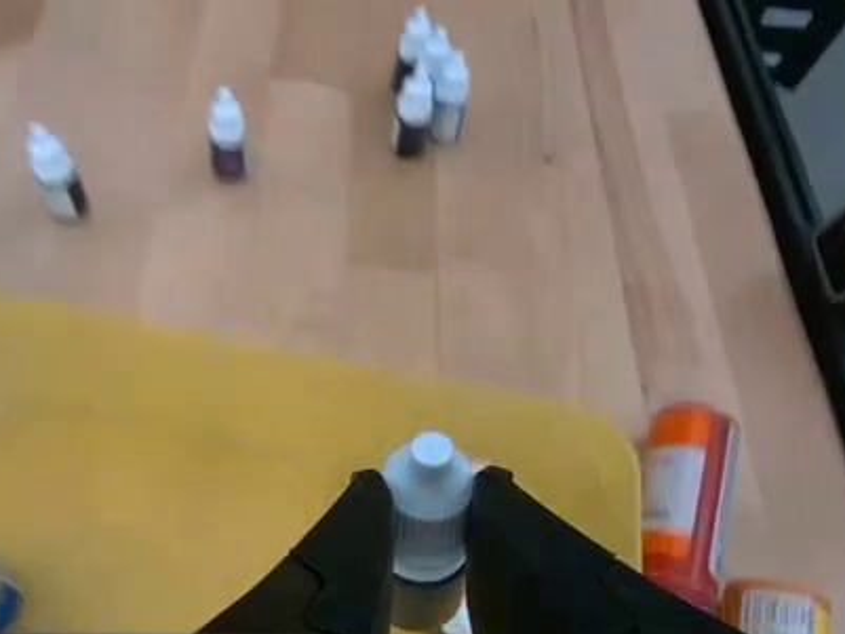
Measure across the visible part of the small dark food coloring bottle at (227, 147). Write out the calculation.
Physical size ≈ 4.6 cm
Edge pixels: (224, 87), (229, 181)
Apparent size = √((229 - 224)² + (181 - 87)²) = 94 px
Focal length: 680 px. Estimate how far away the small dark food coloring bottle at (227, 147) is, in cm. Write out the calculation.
Distance from the camera = focal length · physical size / apparent size = 680 · 4.6 / 94 = 33.3 cm
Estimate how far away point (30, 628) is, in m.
0.245
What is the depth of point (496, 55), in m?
0.419
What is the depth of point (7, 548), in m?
0.257
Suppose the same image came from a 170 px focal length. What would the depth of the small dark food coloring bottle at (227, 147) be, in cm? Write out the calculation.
Distance from the camera = focal length · physical size / apparent size = 170 · 4.6 / 94 = 8.3 cm
